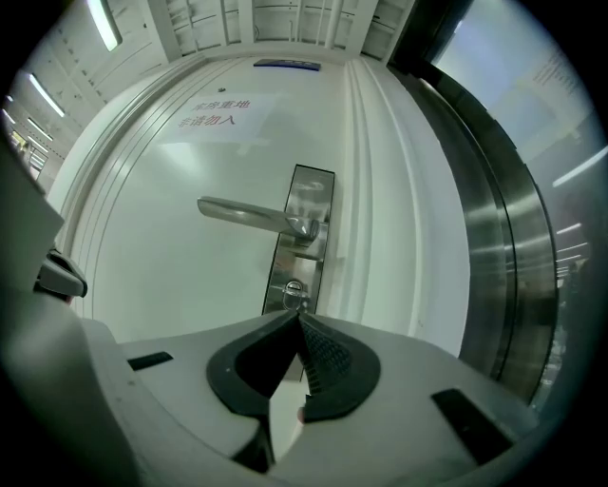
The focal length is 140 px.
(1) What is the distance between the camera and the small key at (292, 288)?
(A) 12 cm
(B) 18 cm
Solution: (B) 18 cm
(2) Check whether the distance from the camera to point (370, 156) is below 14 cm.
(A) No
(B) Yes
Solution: (A) No
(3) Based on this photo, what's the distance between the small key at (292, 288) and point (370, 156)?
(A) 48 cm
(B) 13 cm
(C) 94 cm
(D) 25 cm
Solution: (D) 25 cm
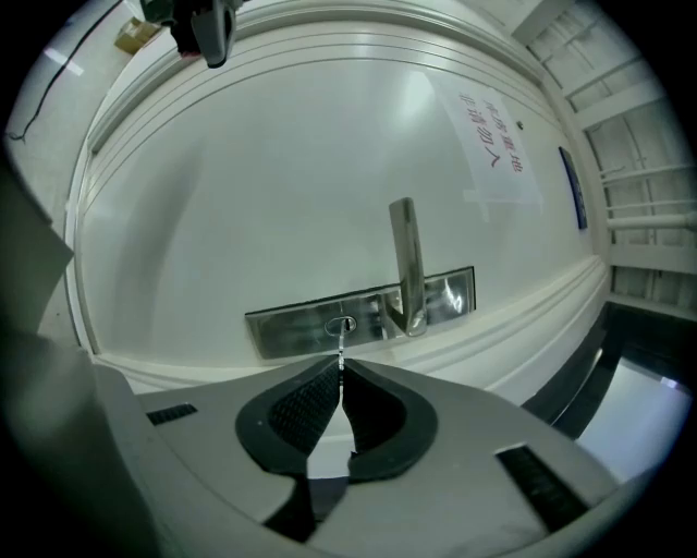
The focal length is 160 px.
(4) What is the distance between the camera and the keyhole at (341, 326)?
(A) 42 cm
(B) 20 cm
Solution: (B) 20 cm
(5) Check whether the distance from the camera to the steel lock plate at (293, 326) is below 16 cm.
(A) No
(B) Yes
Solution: (A) No
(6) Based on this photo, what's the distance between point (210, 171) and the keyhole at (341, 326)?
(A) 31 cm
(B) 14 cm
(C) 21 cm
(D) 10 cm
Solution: (A) 31 cm
